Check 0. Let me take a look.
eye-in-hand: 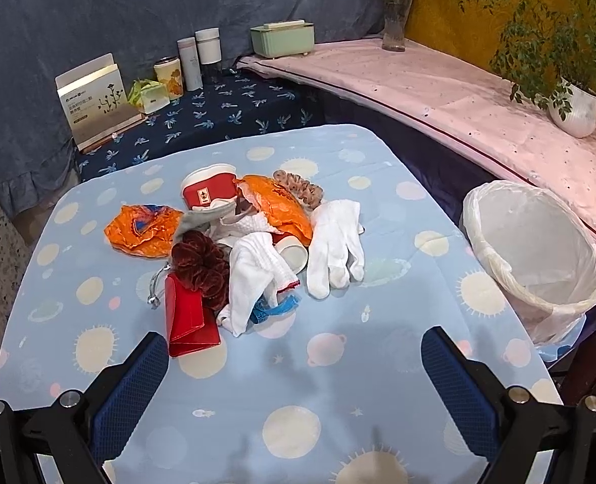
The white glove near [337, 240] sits 334 mm from the camera.
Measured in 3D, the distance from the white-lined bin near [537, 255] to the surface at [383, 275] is 362 mm.
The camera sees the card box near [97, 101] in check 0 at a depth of 738 mm.
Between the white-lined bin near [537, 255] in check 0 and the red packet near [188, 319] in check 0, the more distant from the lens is the white-lined bin.
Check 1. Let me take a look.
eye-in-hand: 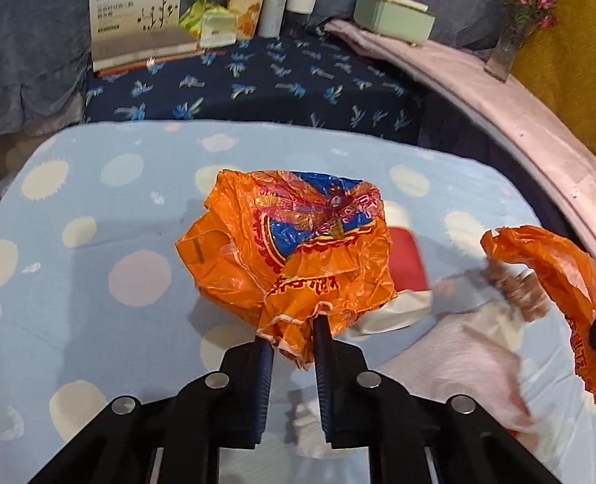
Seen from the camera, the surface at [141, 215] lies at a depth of 232 mm.
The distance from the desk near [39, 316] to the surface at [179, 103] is 343 mm.
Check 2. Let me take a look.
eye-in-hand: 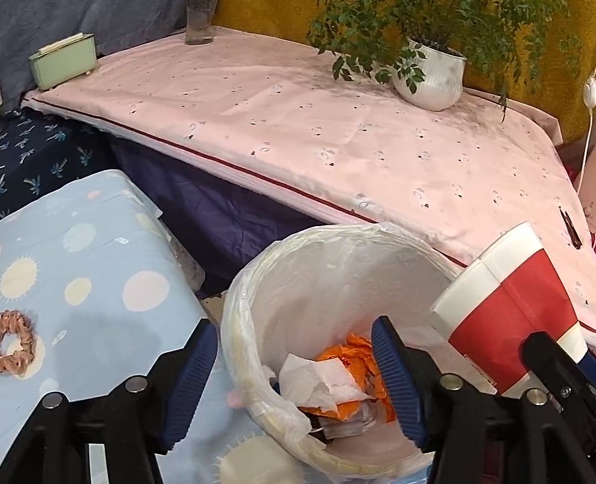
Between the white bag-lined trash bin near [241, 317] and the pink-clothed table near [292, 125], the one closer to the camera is the white bag-lined trash bin.
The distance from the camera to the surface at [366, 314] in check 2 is 412 mm.
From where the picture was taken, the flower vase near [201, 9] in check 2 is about 770 mm away.
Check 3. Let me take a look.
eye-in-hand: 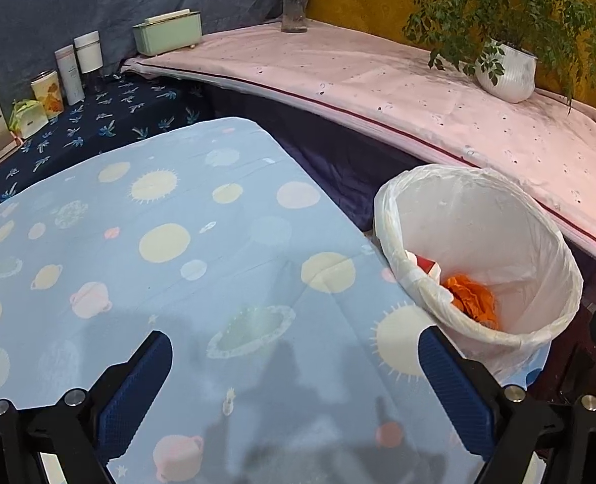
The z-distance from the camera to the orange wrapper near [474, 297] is 428 mm.
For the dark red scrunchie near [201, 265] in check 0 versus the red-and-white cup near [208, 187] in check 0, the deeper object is the red-and-white cup.
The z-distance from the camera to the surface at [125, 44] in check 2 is 794 mm.
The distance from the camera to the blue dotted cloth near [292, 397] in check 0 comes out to 252 mm.
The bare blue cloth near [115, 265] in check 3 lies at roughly 266 mm from the camera.
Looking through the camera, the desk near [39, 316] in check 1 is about 161 mm away.
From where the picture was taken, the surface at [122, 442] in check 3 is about 63 mm away.
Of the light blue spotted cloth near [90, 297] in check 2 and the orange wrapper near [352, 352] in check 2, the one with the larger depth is the orange wrapper.
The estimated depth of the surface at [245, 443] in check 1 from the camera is 64 mm.
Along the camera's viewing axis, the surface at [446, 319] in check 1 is 202 mm out.
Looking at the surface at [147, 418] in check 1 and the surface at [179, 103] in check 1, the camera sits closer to the surface at [147, 418] in check 1.
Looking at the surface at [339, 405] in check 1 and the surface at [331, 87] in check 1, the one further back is the surface at [331, 87] in check 1.
